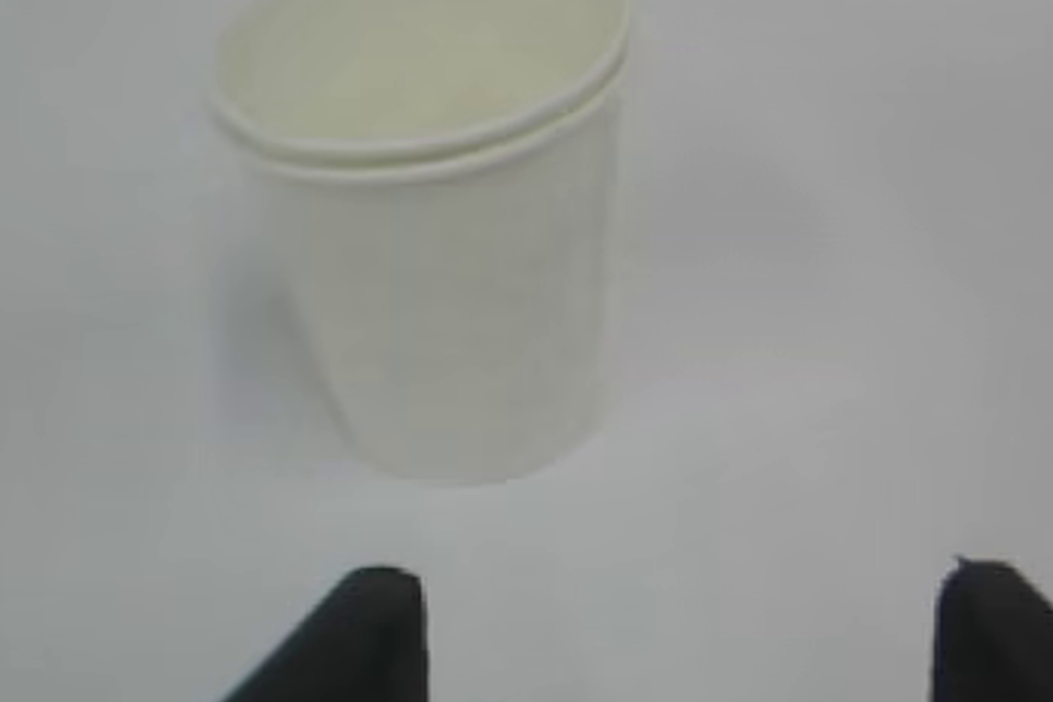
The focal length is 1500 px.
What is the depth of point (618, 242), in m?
0.34
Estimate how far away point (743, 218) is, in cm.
34.5
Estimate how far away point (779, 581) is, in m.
0.26
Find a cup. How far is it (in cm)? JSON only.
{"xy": [419, 90], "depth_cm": 28.5}
